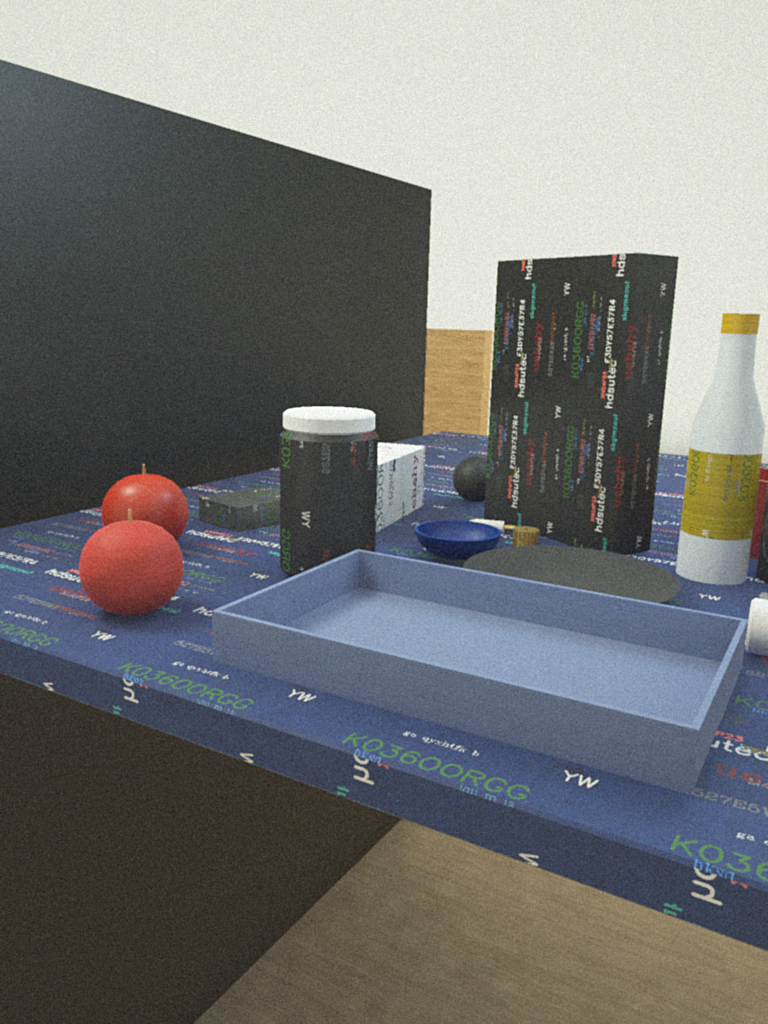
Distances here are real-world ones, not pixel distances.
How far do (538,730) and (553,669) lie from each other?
0.346 feet

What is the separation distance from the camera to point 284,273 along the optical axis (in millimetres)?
1278

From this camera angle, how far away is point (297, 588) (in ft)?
2.02

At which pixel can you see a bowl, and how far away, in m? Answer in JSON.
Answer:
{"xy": [457, 532], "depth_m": 0.842}

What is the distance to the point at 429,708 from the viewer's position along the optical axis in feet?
1.55

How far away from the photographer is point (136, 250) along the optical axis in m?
1.03

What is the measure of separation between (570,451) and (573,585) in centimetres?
17.9

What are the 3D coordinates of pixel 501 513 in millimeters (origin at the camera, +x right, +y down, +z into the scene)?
(130, 2, 936)

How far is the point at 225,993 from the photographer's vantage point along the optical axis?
55.09 inches

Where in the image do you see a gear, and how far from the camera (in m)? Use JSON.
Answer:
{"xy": [525, 536], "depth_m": 0.816}

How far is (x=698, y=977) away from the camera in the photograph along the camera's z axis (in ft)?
4.79

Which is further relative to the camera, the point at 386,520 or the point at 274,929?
the point at 274,929

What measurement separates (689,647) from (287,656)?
270 mm

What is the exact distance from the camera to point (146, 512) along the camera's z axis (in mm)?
753

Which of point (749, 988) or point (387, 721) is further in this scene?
point (749, 988)

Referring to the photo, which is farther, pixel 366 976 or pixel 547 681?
pixel 366 976

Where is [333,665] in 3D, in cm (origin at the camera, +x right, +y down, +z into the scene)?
(-3.0, 9.1, 50.0)

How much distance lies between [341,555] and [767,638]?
326 millimetres

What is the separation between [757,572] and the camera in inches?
30.01
